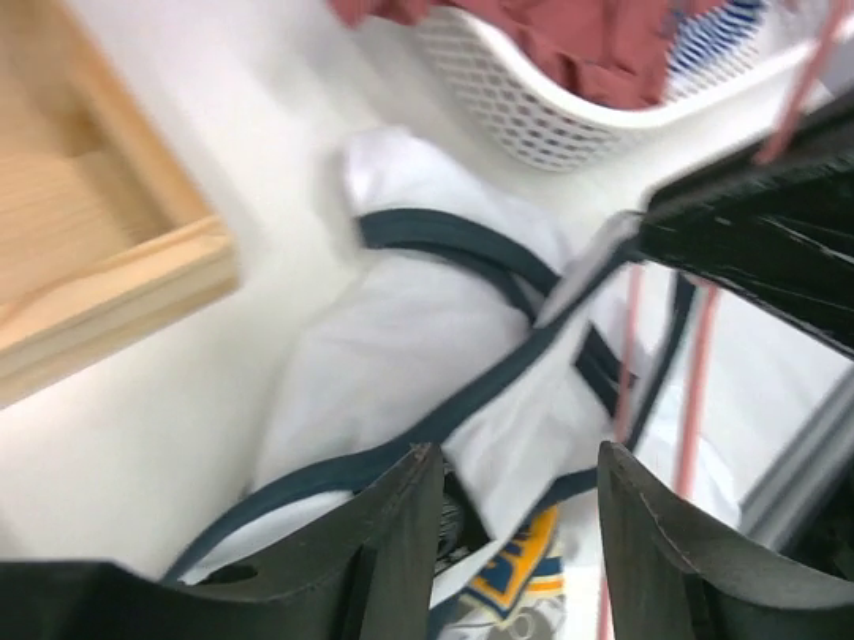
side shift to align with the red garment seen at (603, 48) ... 0.054 m right
